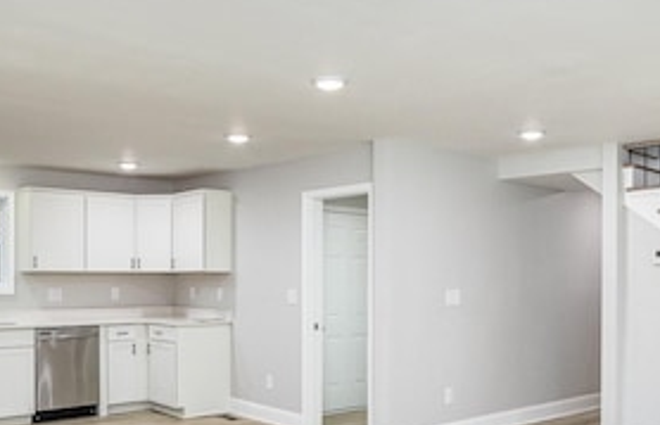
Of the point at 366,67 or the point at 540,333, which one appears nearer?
the point at 366,67

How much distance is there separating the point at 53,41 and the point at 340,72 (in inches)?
54.1

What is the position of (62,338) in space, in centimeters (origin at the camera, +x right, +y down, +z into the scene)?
(-247, 118, 703)

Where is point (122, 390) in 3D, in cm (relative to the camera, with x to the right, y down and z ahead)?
(-204, 176, 739)

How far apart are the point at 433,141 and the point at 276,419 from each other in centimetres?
290

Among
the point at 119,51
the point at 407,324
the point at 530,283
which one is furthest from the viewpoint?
the point at 530,283

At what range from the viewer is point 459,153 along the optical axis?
6318 millimetres

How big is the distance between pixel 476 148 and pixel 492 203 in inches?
25.9

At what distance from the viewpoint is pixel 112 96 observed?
180 inches

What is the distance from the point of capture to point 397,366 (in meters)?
5.69

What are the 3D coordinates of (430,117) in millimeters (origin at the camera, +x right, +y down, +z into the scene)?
(671, -614, 5050)

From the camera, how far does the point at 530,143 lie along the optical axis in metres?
5.94

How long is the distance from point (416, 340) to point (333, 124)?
1.81 meters

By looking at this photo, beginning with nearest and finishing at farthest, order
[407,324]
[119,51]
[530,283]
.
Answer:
[119,51]
[407,324]
[530,283]

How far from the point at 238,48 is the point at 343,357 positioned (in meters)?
4.47

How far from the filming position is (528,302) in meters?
6.82

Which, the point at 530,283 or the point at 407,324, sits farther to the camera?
the point at 530,283

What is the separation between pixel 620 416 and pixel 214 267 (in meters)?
3.93

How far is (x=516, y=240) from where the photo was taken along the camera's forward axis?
266 inches

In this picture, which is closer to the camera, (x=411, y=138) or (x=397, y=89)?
(x=397, y=89)

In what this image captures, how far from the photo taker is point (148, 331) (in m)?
7.53

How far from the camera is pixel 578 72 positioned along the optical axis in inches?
155

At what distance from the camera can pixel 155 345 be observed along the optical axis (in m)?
7.44
